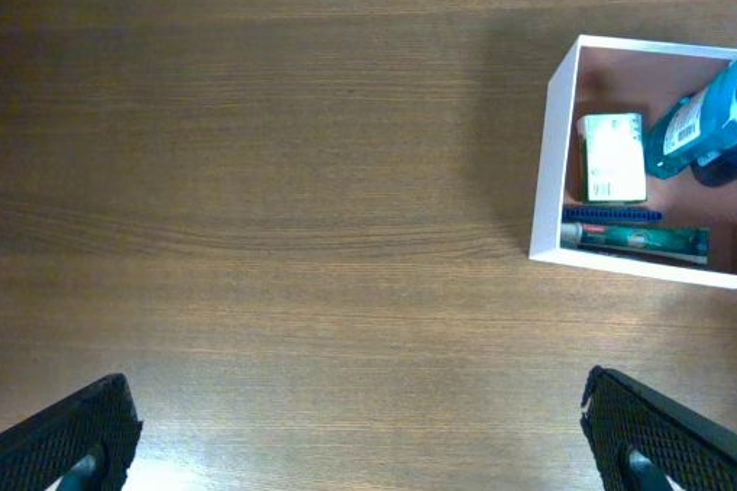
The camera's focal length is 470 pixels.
1. Need the left-right offset of the thin blue-edged strip at pixel (611, 216) wrt the fingertips. [inches] Just the number. Positive means right.
9.5
2. Left or right: which way must the jaws travel to line up with the teal tube at pixel (632, 241)?
right
3. How far does the arm still need to advance before the fingertips are even with the teal tube at pixel (632, 241) (inches)? Just the number.
12.8
4. Please tell me the depth of the thin blue-edged strip at pixel (611, 216) as seen from the camera. [inches] Just the number.
18.3
